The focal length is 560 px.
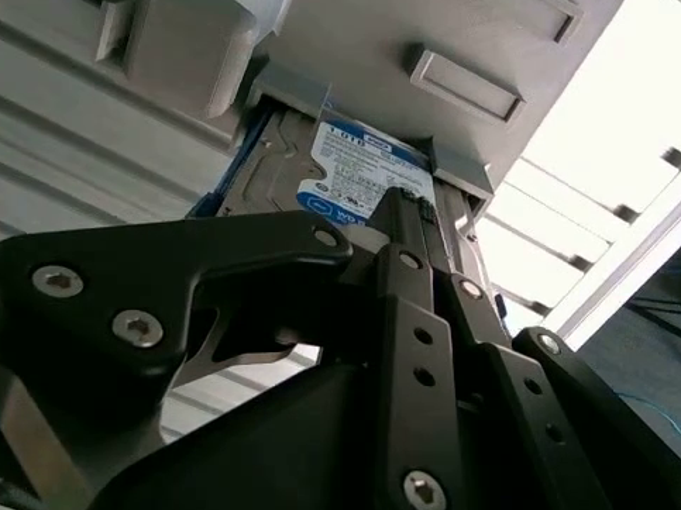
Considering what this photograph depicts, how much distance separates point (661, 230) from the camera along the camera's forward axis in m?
0.322

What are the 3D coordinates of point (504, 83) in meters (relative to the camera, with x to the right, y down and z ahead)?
(0.082, -0.086, 0.276)

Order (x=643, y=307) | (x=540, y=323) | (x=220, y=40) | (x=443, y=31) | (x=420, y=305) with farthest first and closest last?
1. (x=643, y=307)
2. (x=540, y=323)
3. (x=443, y=31)
4. (x=220, y=40)
5. (x=420, y=305)

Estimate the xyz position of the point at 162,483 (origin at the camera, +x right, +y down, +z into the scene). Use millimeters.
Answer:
(-19, 25, 61)

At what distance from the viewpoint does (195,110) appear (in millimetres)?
155

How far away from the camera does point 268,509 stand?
0.063 meters

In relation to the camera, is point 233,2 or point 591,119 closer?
point 233,2

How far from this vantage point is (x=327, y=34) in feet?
0.894

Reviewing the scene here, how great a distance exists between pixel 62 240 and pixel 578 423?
93 millimetres

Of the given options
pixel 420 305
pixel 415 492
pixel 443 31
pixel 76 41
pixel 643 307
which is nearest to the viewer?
pixel 415 492

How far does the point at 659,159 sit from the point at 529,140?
77 mm

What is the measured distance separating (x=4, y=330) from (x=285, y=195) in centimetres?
12.5

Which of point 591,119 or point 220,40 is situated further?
point 591,119

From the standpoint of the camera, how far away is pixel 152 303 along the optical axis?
0.262 ft

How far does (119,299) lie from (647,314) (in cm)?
125.6

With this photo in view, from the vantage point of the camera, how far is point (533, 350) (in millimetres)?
113

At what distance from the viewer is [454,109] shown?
11.26 inches

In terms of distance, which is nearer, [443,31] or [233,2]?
[233,2]

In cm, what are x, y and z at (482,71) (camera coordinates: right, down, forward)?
(7.1, -9.1, 27.4)

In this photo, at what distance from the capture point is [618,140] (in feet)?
0.971

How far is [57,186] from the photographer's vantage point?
33.4 cm

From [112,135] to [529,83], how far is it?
0.226 m

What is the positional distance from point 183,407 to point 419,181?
27.0cm
